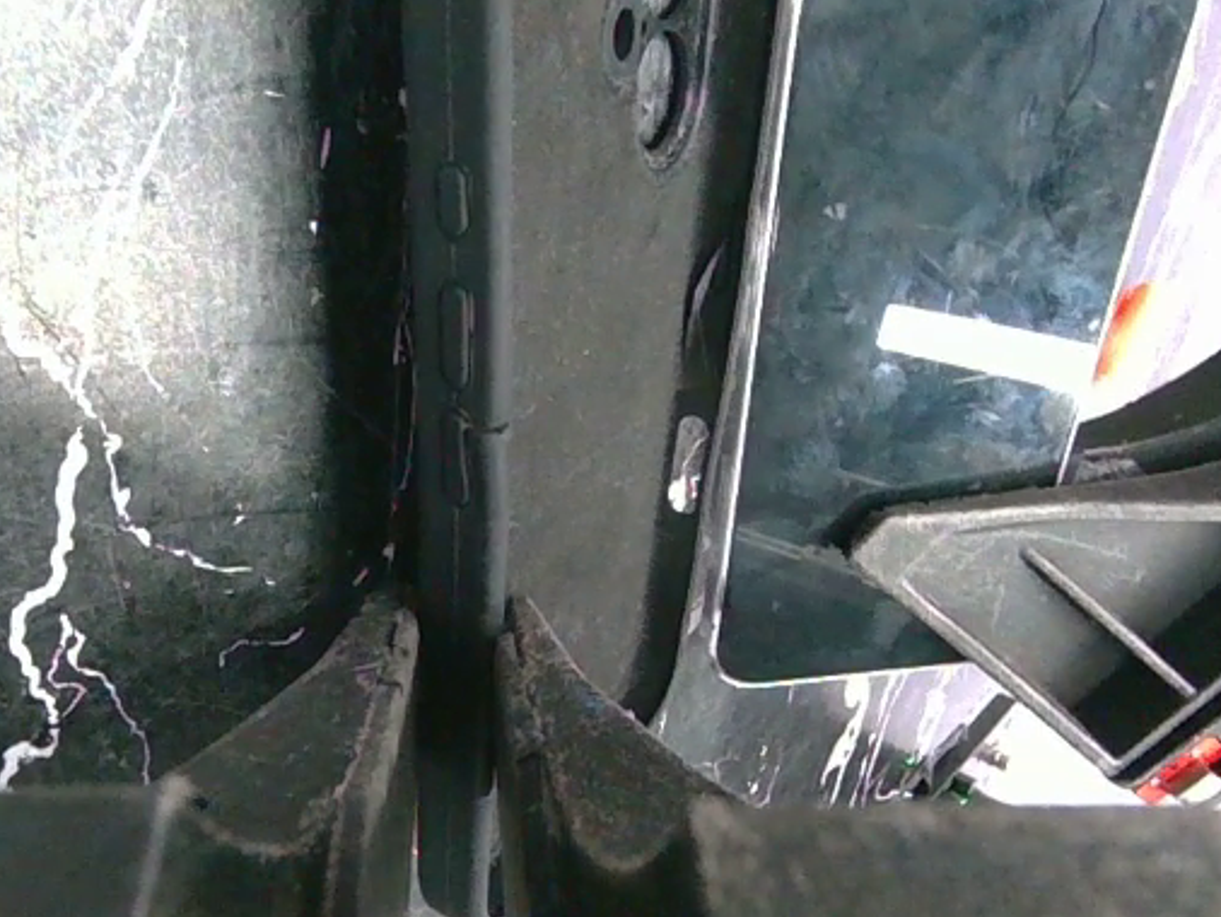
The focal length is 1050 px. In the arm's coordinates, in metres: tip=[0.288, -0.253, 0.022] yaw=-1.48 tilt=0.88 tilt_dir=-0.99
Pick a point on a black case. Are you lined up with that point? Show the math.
Black case: at (577, 225)
Where the gripper would land if it went straight down: (427, 591)
Error right in the picture ≈ 0.024 m
Error up in the picture ≈ 0.050 m
Picture right, in the arm's axes = (cos(yaw), sin(yaw)) = (cos(-1.48), sin(-1.48)) = (0.091, -0.996)
Picture up, in the arm's axes = (-sin(yaw), cos(yaw)) = (0.996, 0.091)
Move = error right * picture right + error up * picture up = 0.024 * (0.091, -0.996) + 0.050 * (0.996, 0.091) = (0.052, -0.019) m
New position = tip + move = (0.288, -0.253) + (0.052, -0.019) = (0.340, -0.272) m
Length of the move = sqrt(0.052^2 + (-0.019)^2) = 0.055 m
Lined up (within 0.02 m)? 0.055 >= 0.02, so no
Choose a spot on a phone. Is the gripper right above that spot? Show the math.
Phone: at (983, 39)
Where the gripper would land if it went straight down: (427, 591)
Error right in the picture ≈ 0.100 m
Error up in the picture ≈ 0.069 m
Picture right, in the arm's axes = (cos(yaw), sin(yaw)) = (cos(-1.48), sin(-1.48)) = (0.091, -0.996)
Picture up, in the arm's axes = (-sin(yaw), cos(yaw)) = (0.996, 0.091)
Move = error right * picture right + error up * picture up = 0.100 * (0.091, -0.996) + 0.069 * (0.996, 0.091) = (0.078, -0.093) m
New position = tip + move = (0.288, -0.253) + (0.078, -0.093) = (0.366, -0.346) m
Length of the move = sqrt(0.078^2 + (-0.093)^2) = 0.121 m
Lined up (within 0.02 m)? 0.121 >= 0.02, so no
